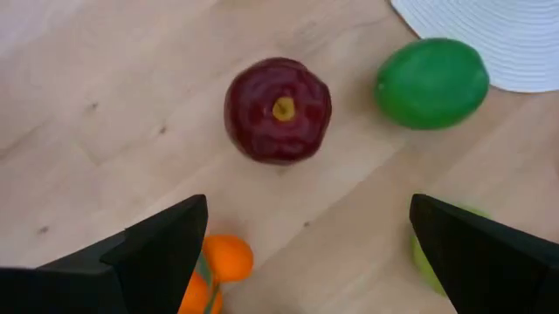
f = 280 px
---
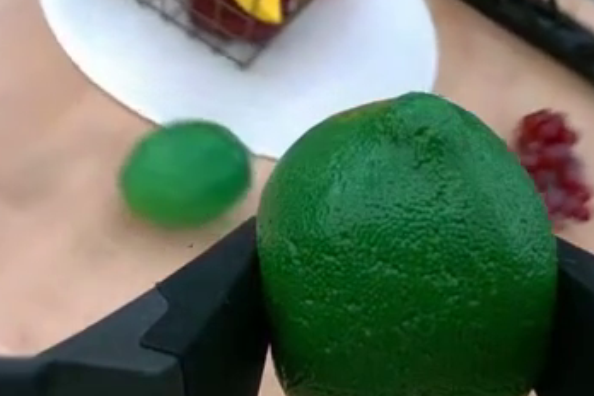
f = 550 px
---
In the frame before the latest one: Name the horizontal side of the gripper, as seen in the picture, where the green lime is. right
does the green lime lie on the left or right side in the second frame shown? right
